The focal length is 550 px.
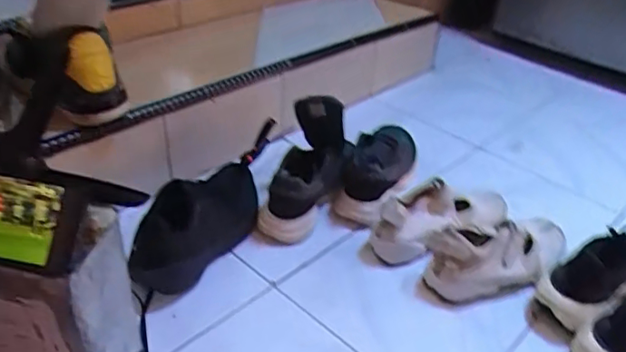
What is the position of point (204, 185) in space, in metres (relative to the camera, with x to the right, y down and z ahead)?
(-0.159, 0.014, 0.811)

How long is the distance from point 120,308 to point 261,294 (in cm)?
25.6

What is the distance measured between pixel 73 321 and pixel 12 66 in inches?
18.11

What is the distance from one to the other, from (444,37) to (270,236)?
1027 millimetres

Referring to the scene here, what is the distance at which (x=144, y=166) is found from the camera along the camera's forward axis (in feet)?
3.129

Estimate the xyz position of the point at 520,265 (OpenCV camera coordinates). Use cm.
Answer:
(31.5, 13.6, 84.1)

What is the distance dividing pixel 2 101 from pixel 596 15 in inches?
60.48

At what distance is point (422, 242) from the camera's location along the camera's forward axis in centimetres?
86.7

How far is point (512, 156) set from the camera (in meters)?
1.174

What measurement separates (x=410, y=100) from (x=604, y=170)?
472 mm

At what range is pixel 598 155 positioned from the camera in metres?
1.222

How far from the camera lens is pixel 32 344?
1.798 feet

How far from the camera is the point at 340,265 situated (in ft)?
2.912

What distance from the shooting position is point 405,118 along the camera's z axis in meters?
1.260

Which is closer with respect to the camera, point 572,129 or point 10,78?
point 10,78

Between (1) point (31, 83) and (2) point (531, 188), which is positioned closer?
(1) point (31, 83)

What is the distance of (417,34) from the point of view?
4.952 ft

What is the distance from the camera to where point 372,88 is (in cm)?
142.2

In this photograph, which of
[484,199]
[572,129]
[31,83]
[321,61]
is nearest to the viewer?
[31,83]

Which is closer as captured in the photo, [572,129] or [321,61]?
[321,61]

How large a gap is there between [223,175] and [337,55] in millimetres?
476

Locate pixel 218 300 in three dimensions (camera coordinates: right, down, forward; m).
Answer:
(-0.131, 0.173, 0.766)

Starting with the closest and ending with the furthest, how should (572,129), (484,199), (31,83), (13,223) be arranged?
(13,223), (31,83), (484,199), (572,129)
